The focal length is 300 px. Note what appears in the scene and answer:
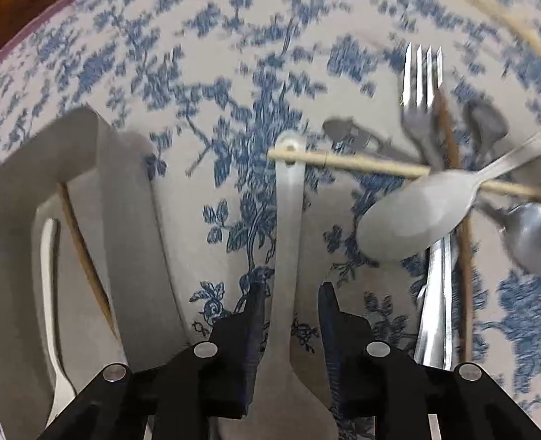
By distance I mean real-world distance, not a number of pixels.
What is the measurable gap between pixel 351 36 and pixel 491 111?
0.112 metres

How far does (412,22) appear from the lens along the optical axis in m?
0.183

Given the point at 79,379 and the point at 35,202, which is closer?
the point at 79,379

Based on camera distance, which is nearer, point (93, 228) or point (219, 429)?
point (219, 429)

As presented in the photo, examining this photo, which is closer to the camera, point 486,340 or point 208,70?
point 486,340

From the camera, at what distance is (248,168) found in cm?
16.4

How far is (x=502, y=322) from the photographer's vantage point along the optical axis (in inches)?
4.51

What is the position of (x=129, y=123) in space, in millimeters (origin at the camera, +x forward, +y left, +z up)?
(193, 102, 68)

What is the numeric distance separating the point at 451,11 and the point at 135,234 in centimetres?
29.3

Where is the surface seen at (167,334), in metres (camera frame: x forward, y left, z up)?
(0.124, 0.047, -0.051)

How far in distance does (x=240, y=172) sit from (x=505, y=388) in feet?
0.615

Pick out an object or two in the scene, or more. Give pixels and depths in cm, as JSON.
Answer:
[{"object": "white fork", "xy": [51, 305], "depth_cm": 15.5}, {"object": "white spoon", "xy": [284, 324], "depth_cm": 13.4}]

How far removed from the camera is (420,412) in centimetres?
5.1

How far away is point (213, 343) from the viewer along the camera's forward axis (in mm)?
82

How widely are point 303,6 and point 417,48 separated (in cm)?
10.0

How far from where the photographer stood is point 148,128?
0.188 m

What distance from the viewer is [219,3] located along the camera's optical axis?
0.225m

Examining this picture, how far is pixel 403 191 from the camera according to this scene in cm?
12.7
